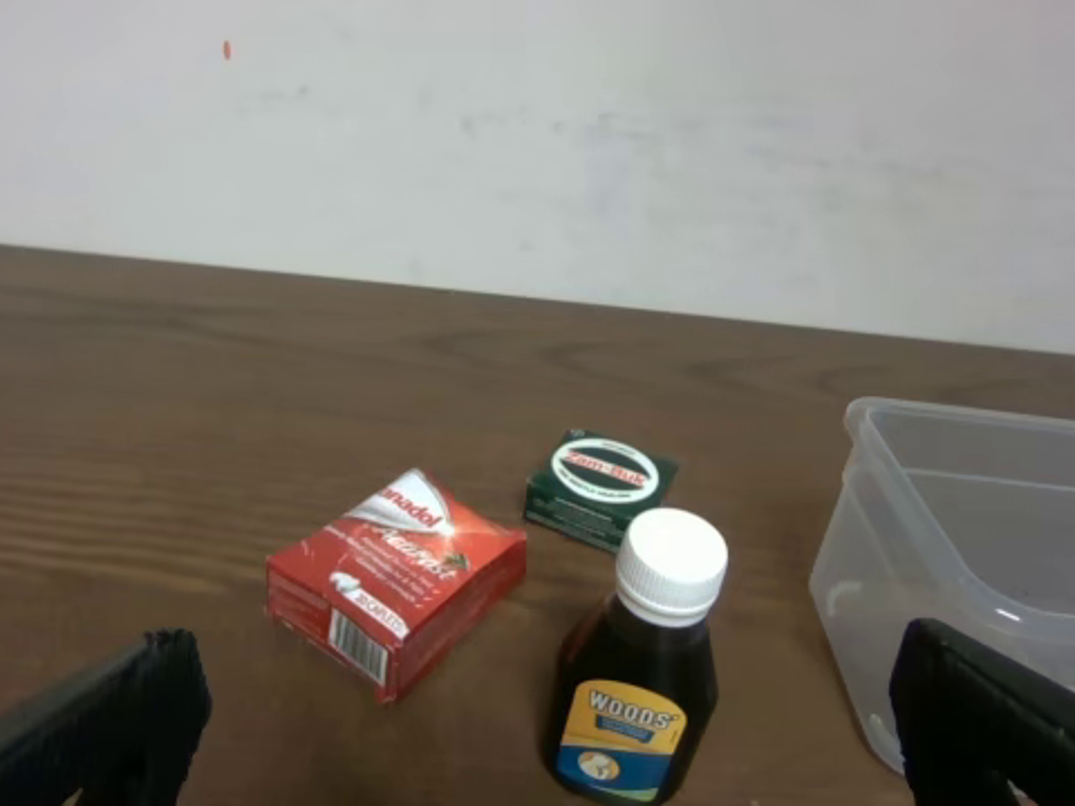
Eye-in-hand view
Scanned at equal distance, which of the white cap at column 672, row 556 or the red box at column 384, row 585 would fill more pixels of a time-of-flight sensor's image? the red box
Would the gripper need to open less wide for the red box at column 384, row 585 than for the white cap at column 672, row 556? no
